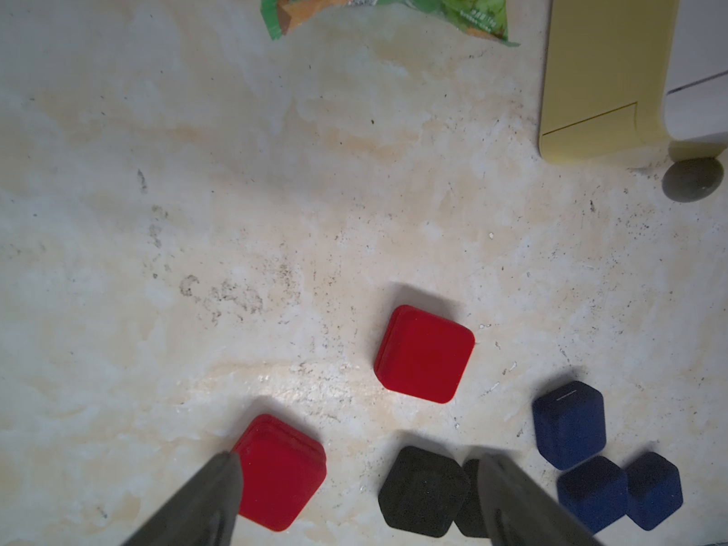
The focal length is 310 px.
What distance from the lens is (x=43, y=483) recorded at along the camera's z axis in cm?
16.5

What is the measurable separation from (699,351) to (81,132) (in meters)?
0.52

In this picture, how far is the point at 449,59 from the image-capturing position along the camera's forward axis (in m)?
0.20

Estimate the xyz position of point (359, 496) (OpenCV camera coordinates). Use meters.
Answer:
(-0.004, 0.164, 0.231)

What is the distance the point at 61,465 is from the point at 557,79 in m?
0.38

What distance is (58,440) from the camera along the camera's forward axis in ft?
0.54

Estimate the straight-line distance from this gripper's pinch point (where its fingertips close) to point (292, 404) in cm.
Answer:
12.4

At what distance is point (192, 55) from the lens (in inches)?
6.25

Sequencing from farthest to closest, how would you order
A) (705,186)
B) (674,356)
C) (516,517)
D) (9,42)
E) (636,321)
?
(674,356)
(636,321)
(705,186)
(9,42)
(516,517)

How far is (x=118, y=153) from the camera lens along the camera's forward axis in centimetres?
15.5

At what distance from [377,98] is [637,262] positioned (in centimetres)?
25.5

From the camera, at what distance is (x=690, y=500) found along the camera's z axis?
0.36m

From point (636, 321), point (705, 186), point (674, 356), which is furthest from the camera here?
point (674, 356)

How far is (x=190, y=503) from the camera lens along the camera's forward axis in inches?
2.59

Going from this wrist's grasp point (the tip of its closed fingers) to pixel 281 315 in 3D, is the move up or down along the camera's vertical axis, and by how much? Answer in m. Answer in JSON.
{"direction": "up", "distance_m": 0.029}

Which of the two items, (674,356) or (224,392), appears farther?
(674,356)

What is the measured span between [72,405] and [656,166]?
0.44 m

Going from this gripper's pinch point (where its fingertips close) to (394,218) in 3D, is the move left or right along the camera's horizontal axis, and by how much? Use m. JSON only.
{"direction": "right", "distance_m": 0.024}

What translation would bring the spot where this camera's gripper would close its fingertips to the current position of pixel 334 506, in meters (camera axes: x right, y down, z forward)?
(-0.019, 0.114, 0.134)

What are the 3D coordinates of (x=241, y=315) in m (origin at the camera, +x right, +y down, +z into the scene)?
(-0.076, 0.025, 0.185)

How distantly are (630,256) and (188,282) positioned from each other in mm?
340

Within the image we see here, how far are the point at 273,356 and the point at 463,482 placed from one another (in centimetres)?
16.9

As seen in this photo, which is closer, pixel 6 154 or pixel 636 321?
pixel 6 154

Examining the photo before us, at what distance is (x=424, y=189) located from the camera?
207 mm

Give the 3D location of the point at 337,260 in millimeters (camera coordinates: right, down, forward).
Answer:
(-17, -7, 197)

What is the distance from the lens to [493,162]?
0.22 metres
